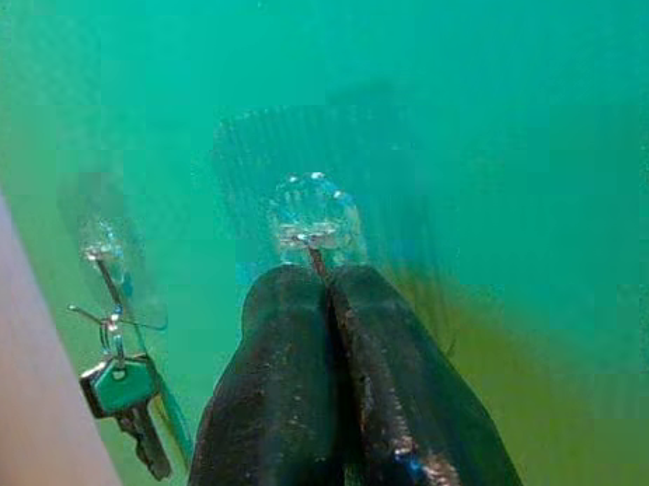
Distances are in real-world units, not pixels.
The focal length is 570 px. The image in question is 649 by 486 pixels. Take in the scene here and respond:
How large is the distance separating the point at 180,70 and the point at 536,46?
0.079 metres

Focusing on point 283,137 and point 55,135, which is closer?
point 283,137

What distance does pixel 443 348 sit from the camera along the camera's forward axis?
0.348 ft

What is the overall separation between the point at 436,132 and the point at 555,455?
0.058 meters

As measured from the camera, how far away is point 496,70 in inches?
3.22

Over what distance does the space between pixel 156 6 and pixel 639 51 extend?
96 millimetres

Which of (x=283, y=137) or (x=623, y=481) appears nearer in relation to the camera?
(x=623, y=481)

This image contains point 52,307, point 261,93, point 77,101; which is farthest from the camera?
point 52,307

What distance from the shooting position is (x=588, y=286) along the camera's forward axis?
3.34 inches

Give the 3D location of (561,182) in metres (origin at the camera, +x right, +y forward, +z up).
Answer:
(0.033, 0.082, 0.008)

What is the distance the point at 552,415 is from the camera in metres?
0.096

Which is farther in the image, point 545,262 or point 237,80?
point 237,80

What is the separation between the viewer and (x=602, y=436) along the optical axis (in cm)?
9.1

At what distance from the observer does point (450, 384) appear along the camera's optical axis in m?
0.073

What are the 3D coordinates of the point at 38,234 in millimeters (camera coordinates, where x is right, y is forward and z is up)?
(-122, 233, 4)

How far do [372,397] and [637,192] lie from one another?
44mm

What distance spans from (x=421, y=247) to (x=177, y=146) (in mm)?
69

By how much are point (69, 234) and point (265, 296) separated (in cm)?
14.9

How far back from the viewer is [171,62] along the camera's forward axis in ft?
0.418

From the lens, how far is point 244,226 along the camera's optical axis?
13.1 centimetres

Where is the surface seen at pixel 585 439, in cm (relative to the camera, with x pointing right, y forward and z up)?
(4.2, 9.4, -3.2)

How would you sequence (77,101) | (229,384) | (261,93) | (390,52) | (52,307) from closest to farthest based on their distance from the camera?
(229,384) < (390,52) < (261,93) < (77,101) < (52,307)

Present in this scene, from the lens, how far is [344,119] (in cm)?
10.2
